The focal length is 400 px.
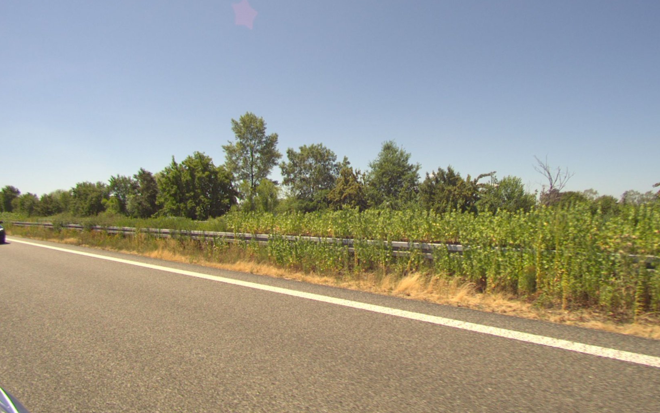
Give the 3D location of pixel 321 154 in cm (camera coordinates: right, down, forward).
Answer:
(-96, -553, 4433)

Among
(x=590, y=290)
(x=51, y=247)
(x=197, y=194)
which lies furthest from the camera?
(x=197, y=194)

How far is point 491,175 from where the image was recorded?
3130 cm

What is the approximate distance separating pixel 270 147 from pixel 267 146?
1.69ft

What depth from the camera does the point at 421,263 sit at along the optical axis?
8.24 meters

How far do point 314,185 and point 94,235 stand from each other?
26.5m

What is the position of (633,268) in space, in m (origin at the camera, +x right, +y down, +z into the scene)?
(4.41, 0.87, 5.83)

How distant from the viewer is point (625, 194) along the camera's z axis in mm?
25097

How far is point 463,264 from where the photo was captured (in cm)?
741

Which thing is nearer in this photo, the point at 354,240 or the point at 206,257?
the point at 354,240

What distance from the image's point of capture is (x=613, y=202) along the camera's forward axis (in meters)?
25.2

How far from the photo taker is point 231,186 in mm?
59334

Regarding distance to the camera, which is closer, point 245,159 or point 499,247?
point 499,247

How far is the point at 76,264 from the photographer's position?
11797mm

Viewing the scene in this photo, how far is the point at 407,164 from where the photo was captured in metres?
36.5

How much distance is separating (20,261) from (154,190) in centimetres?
5963

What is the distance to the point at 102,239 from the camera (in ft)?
62.0

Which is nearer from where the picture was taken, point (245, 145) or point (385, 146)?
point (385, 146)

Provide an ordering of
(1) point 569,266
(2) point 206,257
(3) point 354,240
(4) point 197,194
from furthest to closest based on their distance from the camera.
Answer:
(4) point 197,194, (2) point 206,257, (3) point 354,240, (1) point 569,266

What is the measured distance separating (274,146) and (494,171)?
34254 millimetres

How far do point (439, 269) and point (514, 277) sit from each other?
1433 mm

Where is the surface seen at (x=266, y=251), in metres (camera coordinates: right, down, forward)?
(-1.75, 1.20, 11.15)

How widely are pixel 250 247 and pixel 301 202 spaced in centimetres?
3031
